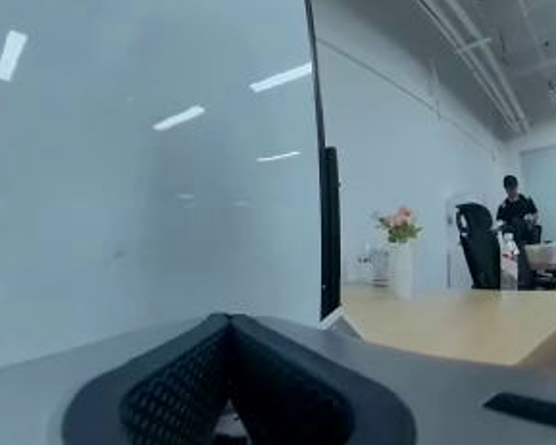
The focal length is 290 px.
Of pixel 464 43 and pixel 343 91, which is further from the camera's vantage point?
pixel 464 43

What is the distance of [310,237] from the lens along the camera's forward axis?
44.6 cm

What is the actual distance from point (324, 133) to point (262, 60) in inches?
6.62

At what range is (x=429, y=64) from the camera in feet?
8.659

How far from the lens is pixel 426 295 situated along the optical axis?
1.164m

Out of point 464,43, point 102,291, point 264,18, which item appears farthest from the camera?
point 464,43

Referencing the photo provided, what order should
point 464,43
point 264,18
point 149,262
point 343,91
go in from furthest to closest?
point 464,43, point 343,91, point 264,18, point 149,262

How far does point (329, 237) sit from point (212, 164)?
0.796 feet

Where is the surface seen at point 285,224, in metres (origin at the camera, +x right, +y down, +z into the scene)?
(0.011, 0.003, 0.406)

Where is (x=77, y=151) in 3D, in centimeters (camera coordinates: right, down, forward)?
(-16.8, -5.6, 20.4)

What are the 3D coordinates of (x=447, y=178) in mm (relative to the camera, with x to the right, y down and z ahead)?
(1609, -367, 2633)

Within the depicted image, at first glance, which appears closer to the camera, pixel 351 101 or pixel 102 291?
pixel 102 291

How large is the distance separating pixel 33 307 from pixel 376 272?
1437mm

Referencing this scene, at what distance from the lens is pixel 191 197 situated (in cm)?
29.3

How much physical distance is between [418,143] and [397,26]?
1.109 metres

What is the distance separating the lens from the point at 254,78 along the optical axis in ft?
1.212

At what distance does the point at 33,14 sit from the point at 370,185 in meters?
1.799

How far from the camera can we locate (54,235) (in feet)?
0.632

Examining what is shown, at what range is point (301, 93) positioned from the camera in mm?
449

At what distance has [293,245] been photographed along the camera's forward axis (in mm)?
417

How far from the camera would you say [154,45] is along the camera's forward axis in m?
0.255

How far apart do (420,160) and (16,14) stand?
2555mm
